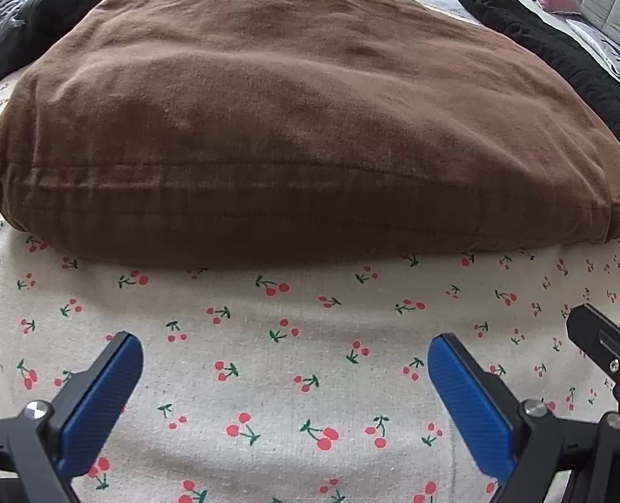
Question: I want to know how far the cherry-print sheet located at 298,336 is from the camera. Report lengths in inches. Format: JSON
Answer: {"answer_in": 8.2}

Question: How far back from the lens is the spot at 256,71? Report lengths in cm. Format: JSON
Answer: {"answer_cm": 19.4}

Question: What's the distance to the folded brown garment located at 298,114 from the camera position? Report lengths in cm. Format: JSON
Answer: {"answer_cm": 19.2}

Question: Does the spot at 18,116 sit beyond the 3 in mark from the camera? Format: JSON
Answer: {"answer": true}

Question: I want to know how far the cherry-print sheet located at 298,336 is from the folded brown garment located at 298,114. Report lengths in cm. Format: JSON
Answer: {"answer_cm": 13.5}

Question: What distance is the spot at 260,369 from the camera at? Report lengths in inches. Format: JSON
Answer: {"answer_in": 7.7}

